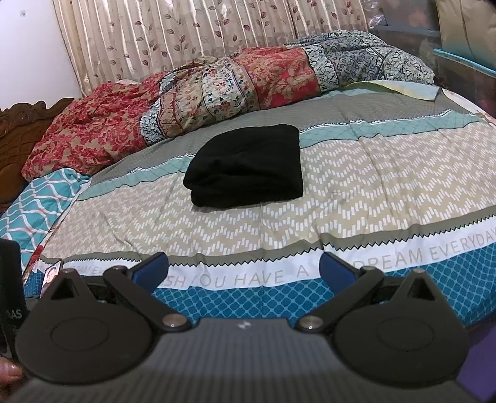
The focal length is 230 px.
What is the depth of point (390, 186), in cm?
31.0
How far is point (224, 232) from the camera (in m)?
0.37
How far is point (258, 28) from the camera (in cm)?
107.0
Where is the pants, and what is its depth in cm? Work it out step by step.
Pixel: (248, 169)
Opposite edges: (185, 174), (300, 160)
Size in pixels = √((300 - 185)² + (174 - 160)²) = 116 px
Real size ≈ 20.0 cm
Depth = focal length · real size / size in pixels = 230 · 20.0 / 116 = 39.7 cm
